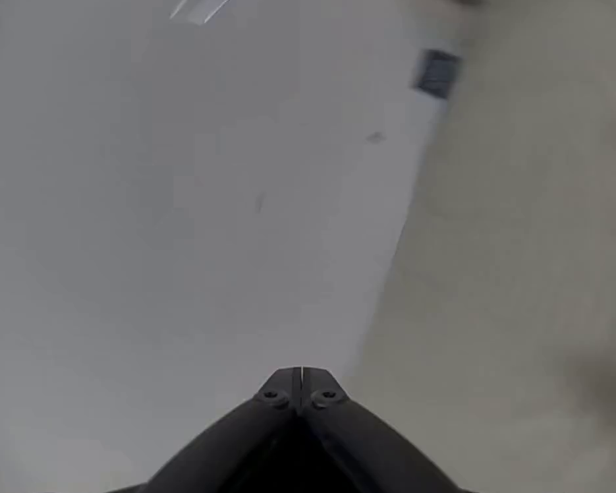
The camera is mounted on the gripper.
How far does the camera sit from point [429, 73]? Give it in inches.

~46.3 in

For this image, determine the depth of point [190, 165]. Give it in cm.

~111.9 cm

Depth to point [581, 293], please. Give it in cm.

~32.3 cm

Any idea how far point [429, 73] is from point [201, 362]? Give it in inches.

~50.8 in

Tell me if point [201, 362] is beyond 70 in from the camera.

no

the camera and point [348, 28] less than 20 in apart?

no

